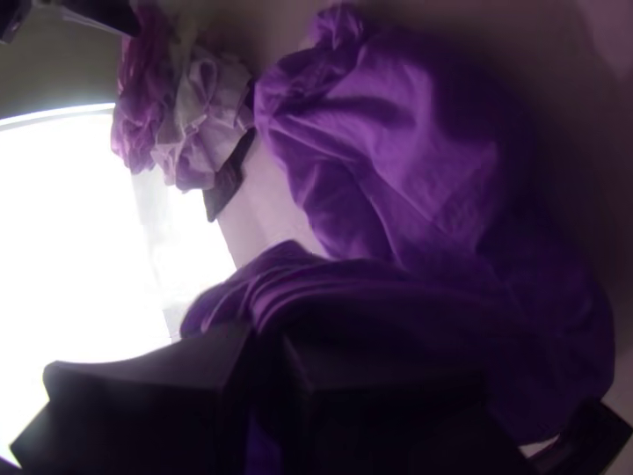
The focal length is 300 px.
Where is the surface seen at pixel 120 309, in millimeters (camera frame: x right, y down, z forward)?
(-381, 143, 494)

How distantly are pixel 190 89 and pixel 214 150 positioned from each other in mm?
106

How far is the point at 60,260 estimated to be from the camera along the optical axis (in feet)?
1.540

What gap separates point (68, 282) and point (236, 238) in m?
0.377

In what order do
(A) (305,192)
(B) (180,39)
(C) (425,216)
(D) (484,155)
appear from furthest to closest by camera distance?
(B) (180,39)
(A) (305,192)
(C) (425,216)
(D) (484,155)

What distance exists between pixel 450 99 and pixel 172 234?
0.642 metres

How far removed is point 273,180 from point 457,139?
10.70 inches

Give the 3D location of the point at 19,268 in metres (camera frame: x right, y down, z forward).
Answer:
(-0.612, 0.064, 0.405)

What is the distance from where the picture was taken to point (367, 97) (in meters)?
0.196

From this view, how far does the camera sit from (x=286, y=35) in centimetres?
31.0

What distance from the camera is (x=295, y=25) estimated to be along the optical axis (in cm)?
29.2

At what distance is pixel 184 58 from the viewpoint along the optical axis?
14.22 inches

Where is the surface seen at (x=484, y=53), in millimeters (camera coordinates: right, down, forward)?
(122, -123, 156)

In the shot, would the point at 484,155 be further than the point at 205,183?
No

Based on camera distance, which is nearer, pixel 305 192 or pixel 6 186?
pixel 305 192

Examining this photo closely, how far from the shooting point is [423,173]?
0.174m

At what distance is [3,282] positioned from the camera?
0.367 m

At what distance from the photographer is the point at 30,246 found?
0.439m

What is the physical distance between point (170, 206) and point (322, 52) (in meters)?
0.584

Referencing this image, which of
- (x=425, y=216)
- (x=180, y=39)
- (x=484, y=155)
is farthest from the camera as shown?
(x=180, y=39)

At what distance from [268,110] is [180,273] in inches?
18.15

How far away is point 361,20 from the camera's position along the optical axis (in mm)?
196

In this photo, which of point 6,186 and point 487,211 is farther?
point 6,186
